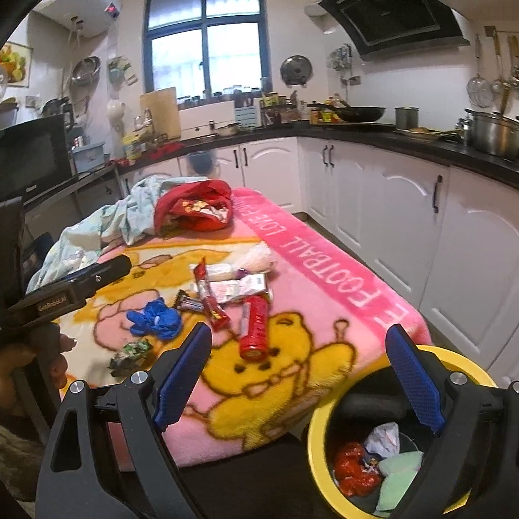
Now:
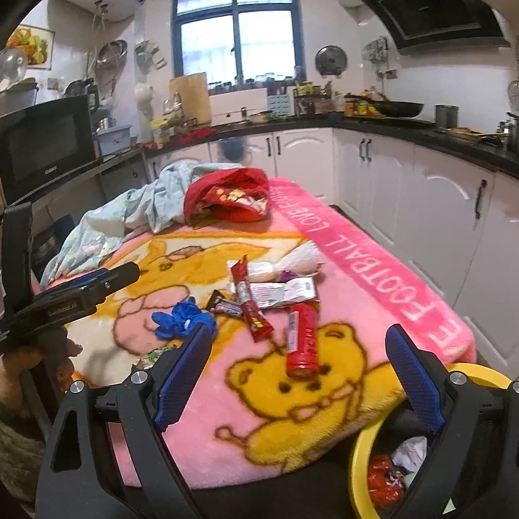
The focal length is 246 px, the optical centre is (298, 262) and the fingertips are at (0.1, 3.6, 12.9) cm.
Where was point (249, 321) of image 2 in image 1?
[209, 314]
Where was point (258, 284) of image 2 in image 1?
[217, 282]
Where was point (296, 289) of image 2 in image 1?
[249, 284]
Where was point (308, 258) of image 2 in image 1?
[261, 257]
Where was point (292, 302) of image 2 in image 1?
[245, 295]
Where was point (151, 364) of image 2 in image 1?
[126, 355]
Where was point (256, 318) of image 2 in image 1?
[214, 311]
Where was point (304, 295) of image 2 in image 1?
[256, 288]
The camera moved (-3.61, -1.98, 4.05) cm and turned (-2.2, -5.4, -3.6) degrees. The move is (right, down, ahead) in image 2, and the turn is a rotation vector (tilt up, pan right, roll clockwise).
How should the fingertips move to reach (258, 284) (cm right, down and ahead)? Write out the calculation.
In image 1: (217, 282)
Lens distortion: too large to triangulate
Depth ≈ 33.3 cm
Right of the camera = (x - centre x) × depth / focal length = (258 - 298) × 33.3 / 246 = -5.4 cm
Down from the camera = (y - centre y) × depth / focal length = (284 - 262) × 33.3 / 246 = 3.0 cm
From the fingertips = (right, down, depth) - fingertips = (-5.4, 3.0, 33.3) - (0.1, 3.6, 12.9) = (-5.5, -0.6, 20.4) cm
If I closed now, would that point be between the fingertips? no
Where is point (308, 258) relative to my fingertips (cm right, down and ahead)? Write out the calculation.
In image 1: (261, 257)
Lens distortion: small
Corrected for the turn = (261, 257) rotated by (2.2, 5.4, 3.6) degrees = (285, 246)
Shift in x = 285 - 308 = -23 px
Pixels from centre = 285 - 298 = -13 px
Depth = (focal length × move right - pixels from centre × move ahead) / shift = (246 × (-3.61) - (-13) × 4.05) / (-23) = (-888.06 - (-52.65)) / (-23) = -835.41 / (-23) = 36.3 cm
Right of the camera = (x - centre x) × depth / focal length = (308 - 298) × 36.3 / 246 = 1.5 cm
Down from the camera = (y - centre y) × depth / focal length = (258 - 262) × 36.3 / 246 = -0.6 cm
From the fingertips = (right, down, depth) - fingertips = (1.5, -0.6, 36.3) - (0.1, 3.6, 12.9) = (1.4, -4.2, 23.4) cm
If I closed now, would that point be between the fingertips? no
